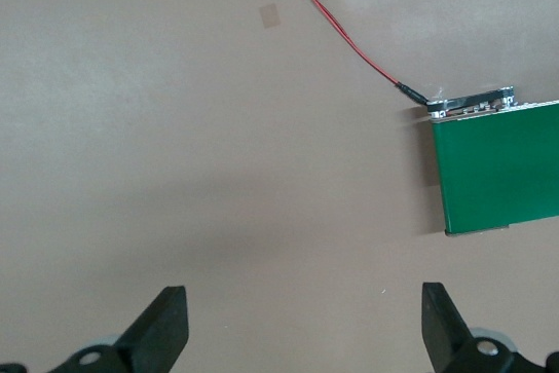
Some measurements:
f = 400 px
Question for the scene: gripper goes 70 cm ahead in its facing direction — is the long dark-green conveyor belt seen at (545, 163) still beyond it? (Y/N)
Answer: N
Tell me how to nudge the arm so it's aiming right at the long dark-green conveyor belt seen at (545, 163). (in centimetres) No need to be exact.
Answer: 28 right and 1 up
